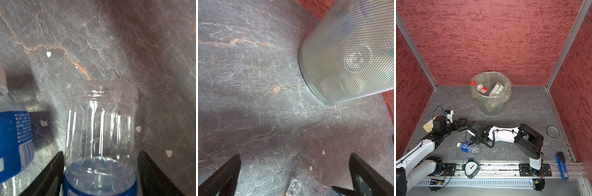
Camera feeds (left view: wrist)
(1) Guess how far the grey floor near [164, 51] is from the lens.
Solution: around 0.149 m
(2) The spot at pixel [129, 20] and the grey floor near [164, 51]: distance?
Solution: around 0.063 m
(3) Find the depth of the spot at pixel [122, 32].
Solution: around 0.147 m
(4) The spot at pixel [156, 74] is less than 0.09 m from camera, true? Write 1 for yes and 0 for no.
Solution: 0
(5) Could you estimate how far the spot at pixel [129, 20] is from the camera?
Solution: around 0.149 m
(6) How far does the spot at pixel [43, 82] lie from the point of view of this shot?
Solution: around 0.135 m
(7) Distance of the spot at pixel [122, 32] relative to the spot at pixel [43, 82]?
Solution: around 0.120 m
(8) Let me know whether the spot at pixel [64, 150] is farther from the camera than 0.29 m. Write 1 for yes and 0 for no.
Solution: 0
